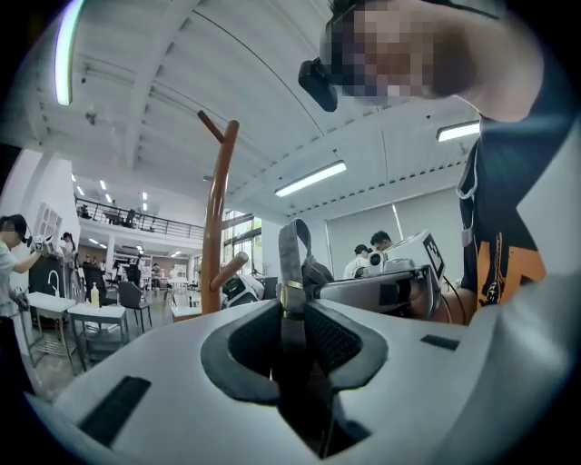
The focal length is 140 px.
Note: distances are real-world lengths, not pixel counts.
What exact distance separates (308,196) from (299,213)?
95.7 centimetres

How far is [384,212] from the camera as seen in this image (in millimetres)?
2898

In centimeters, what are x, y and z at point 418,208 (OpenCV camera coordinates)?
(291.5, -52.7, 244.7)

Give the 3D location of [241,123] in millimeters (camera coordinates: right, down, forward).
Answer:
(-570, -1251, 1288)

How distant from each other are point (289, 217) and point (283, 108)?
312.9 centimetres

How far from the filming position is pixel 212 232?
0.744 ft

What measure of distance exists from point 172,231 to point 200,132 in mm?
4901

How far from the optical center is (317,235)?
3727mm

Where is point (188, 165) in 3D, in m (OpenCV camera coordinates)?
(-1.631, -1.042, 1.749)

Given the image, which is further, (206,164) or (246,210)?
(246,210)

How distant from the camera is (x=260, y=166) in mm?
2063

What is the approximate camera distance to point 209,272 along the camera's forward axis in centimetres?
20.5

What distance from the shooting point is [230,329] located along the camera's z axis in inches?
2.39

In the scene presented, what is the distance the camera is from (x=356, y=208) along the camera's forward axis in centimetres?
315.3

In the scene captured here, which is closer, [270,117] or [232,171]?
[270,117]

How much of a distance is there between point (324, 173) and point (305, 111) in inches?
33.37

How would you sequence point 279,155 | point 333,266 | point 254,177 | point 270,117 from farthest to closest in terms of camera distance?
1. point 333,266
2. point 254,177
3. point 279,155
4. point 270,117

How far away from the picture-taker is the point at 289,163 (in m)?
1.991

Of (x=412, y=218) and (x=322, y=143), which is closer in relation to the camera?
(x=322, y=143)

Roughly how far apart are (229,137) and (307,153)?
5.946ft

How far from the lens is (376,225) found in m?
2.997

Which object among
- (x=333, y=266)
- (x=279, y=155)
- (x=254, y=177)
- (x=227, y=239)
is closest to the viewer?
(x=279, y=155)

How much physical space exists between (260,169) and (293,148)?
2.183ft
